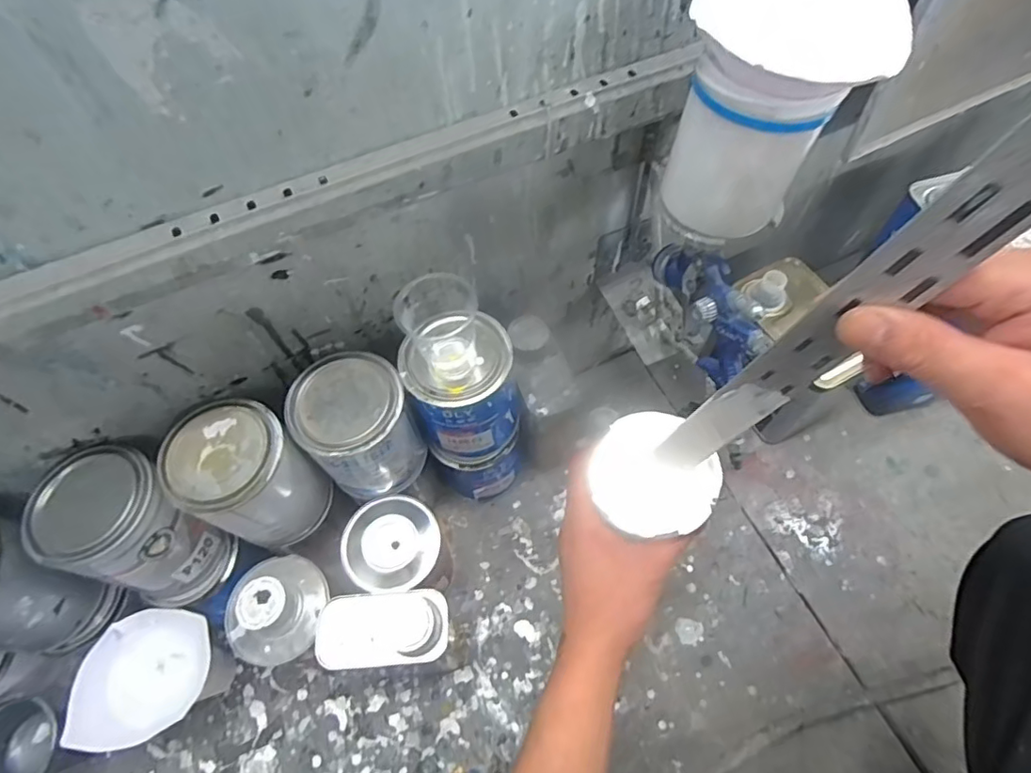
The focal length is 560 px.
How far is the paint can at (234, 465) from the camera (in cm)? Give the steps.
Endpoints: (189, 412), (300, 542)
Physical size ≈ 16.8 cm
Apparent size = sqrt((300 - 189)^2 + (542 - 412)^2) = 171 px
Distance from the camera = focal length * physical size / apparent size = 560 * 16.8 / 171 = 55.0 cm
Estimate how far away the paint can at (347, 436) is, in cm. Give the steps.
Endpoints: (328, 356), (382, 496)
Physical size ≈ 15.2 cm
Apparent size = sqrt((382 - 328)^2 + (496 - 356)^2) = 150 px
Distance from the camera = focal length * physical size / apparent size = 560 * 15.2 / 150 = 56.7 cm
